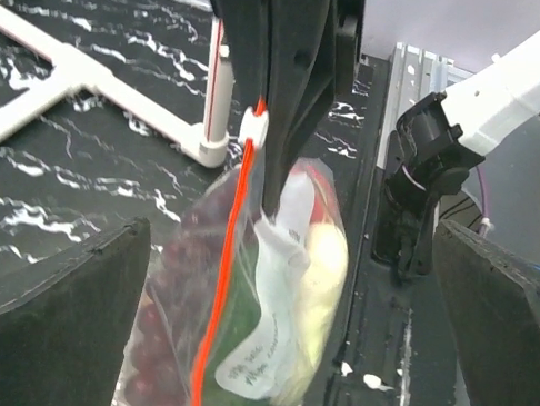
sideways offset of the white label near <251, 374> from fingertips: left: 2.2 cm
